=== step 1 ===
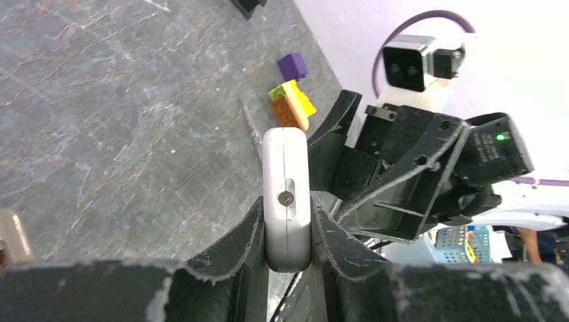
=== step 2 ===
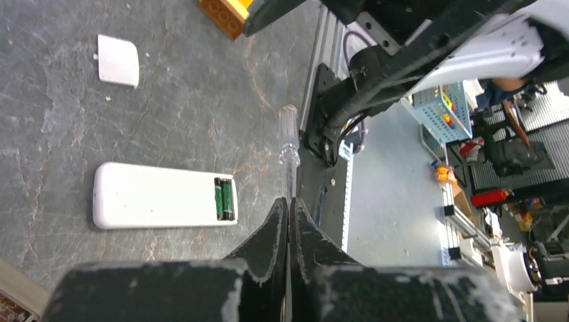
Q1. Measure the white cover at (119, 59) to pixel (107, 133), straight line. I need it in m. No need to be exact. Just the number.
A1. 0.08

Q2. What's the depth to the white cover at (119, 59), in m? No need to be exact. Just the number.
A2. 0.30

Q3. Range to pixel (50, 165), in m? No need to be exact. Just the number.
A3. 0.24

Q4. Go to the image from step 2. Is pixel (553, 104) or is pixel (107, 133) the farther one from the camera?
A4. pixel (553, 104)

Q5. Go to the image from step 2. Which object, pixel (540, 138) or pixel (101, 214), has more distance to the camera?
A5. pixel (540, 138)

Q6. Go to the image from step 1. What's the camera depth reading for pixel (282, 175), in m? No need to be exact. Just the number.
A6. 0.11

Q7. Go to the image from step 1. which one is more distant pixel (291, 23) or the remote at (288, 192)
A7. pixel (291, 23)

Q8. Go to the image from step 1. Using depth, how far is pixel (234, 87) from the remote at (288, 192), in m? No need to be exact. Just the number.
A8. 0.35

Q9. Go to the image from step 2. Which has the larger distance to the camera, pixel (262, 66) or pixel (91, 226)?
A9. pixel (262, 66)

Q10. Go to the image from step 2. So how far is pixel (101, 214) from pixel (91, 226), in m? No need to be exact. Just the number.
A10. 0.02

